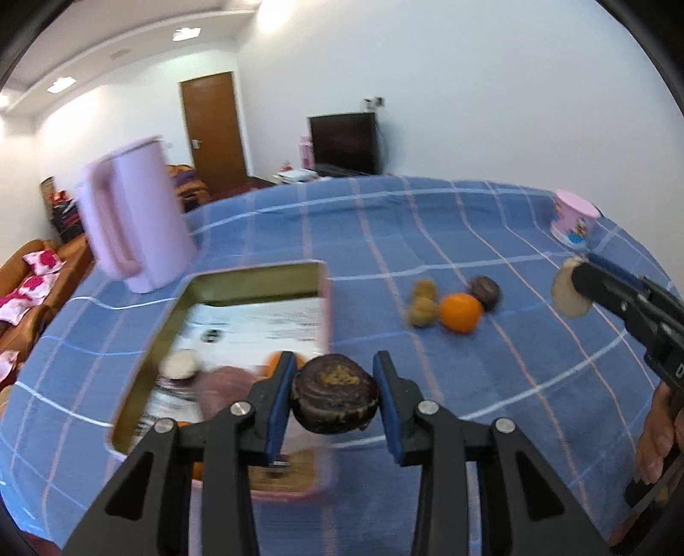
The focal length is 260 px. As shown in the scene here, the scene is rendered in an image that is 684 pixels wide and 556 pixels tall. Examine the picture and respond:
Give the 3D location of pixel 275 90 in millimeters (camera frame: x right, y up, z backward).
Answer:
(-671, 2307, -2283)

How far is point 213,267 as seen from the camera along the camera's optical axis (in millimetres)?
348

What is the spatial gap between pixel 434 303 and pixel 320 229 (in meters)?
0.225

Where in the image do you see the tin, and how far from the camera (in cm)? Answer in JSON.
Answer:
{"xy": [257, 278], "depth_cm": 25.6}

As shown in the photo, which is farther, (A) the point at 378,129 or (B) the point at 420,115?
(A) the point at 378,129

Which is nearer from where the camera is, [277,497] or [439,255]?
[277,497]

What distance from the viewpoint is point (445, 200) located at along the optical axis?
0.400 metres

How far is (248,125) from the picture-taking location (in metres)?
3.332

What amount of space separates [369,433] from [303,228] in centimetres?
31.4

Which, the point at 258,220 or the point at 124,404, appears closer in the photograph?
the point at 124,404

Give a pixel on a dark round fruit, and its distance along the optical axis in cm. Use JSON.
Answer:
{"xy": [334, 396], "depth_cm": 9.0}

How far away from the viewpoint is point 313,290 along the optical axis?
265 mm

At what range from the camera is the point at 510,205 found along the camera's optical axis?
39.6 centimetres

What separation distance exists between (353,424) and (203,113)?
4477 mm

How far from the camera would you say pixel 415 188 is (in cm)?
40.5

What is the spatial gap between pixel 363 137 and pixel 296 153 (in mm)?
1335

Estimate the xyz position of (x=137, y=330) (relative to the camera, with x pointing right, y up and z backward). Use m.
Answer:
(-0.242, -0.047, -0.251)

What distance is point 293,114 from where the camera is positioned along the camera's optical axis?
224.6 centimetres

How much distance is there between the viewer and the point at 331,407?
0.086 metres
